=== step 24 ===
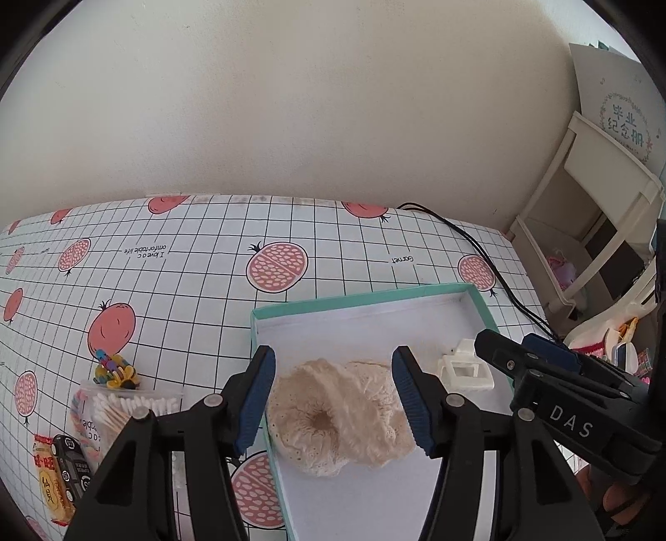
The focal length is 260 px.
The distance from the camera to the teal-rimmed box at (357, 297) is 240 mm.
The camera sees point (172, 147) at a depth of 321 mm.
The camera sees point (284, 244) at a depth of 306 mm.
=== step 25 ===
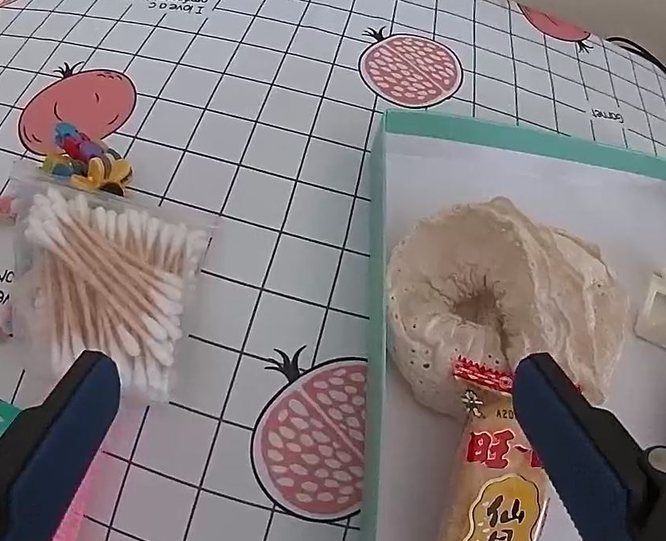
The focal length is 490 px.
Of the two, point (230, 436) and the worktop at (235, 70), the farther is the worktop at (235, 70).
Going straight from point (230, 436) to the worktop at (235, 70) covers 215 mm.
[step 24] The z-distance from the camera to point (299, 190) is 417 mm.
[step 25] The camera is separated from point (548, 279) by 196 mm.
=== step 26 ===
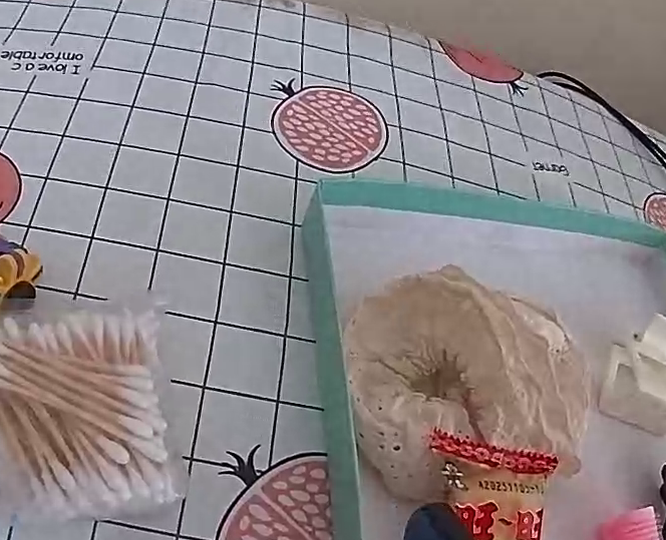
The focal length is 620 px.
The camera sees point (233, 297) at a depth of 251 mm.
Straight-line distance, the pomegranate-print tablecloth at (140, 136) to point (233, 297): 101 mm.
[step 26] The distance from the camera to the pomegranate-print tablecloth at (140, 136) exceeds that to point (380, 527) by 71 mm.
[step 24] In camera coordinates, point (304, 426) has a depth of 156 mm.
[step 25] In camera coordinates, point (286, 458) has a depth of 191 mm.
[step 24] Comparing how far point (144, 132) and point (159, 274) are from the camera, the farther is point (144, 132).
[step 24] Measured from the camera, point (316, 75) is 272 mm away.
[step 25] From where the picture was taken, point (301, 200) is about 250 mm away.
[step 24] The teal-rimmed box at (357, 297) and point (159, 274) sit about 220 mm from each other.
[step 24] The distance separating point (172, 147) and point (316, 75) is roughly 260 mm.
